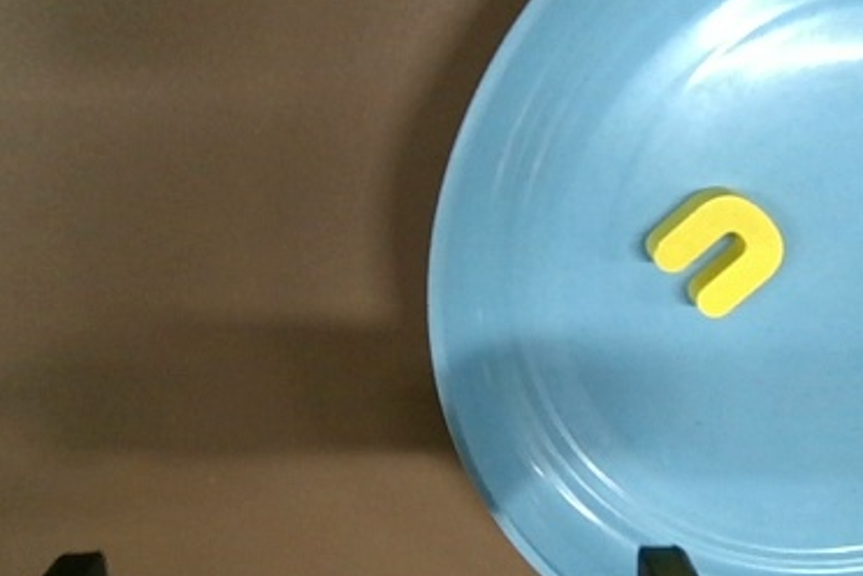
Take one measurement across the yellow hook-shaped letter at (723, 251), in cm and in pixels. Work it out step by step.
Actual size ≈ 2.4 cm
Opposite edges: (679, 207), (758, 286)
Apparent size = √((758 − 679)² + (286 − 207)²) = 112 px
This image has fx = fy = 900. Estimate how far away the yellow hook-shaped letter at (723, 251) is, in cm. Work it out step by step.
Depth = focal length × actual size / apparent size = 900 × 2.4 / 112 = 19.3 cm
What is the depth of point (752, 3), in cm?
18.1
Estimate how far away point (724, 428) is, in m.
0.209
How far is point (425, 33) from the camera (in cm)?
18.7
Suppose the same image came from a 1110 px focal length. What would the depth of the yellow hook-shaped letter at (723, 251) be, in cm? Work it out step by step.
Depth = focal length × actual size / apparent size = 1110 × 2.4 / 112 = 23.8 cm
